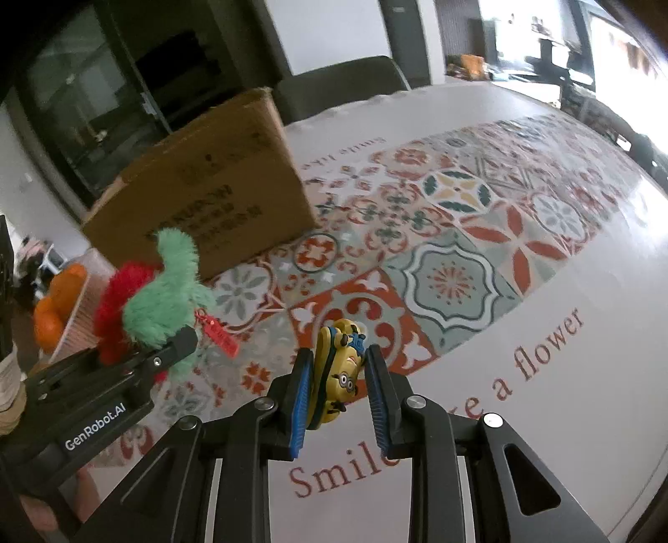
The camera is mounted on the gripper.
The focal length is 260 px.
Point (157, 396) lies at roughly 20.8 cm from the camera.
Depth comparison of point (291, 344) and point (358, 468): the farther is point (291, 344).
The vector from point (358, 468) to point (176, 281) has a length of 16.3 cm.
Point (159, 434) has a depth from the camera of 18.3 cm.
